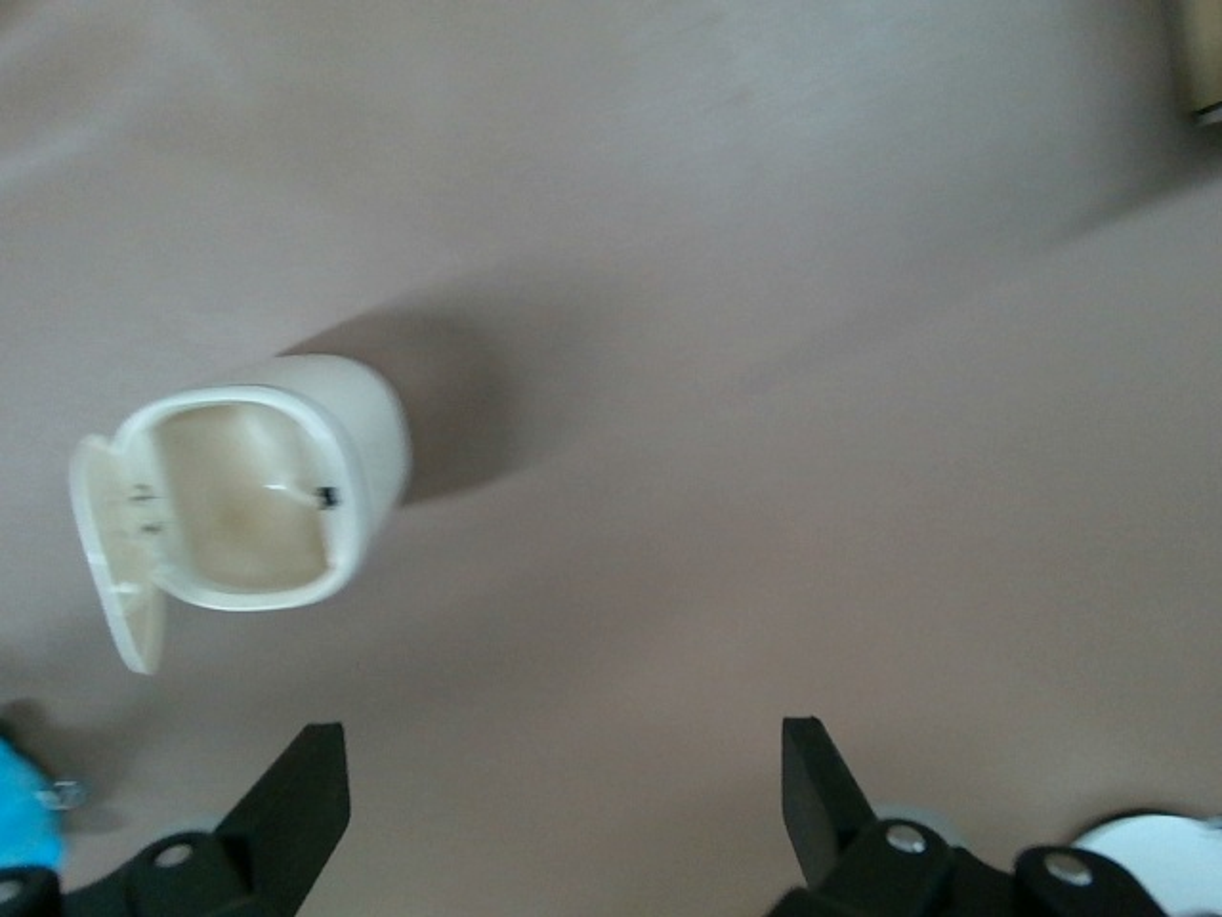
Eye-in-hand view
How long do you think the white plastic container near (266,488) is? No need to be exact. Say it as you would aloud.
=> Two hundred five millimetres
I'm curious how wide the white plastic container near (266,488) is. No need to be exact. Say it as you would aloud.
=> One hundred twenty-nine millimetres
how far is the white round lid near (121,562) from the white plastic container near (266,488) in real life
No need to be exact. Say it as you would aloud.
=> One hundred fourteen millimetres
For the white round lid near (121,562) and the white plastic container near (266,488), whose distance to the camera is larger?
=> The white plastic container
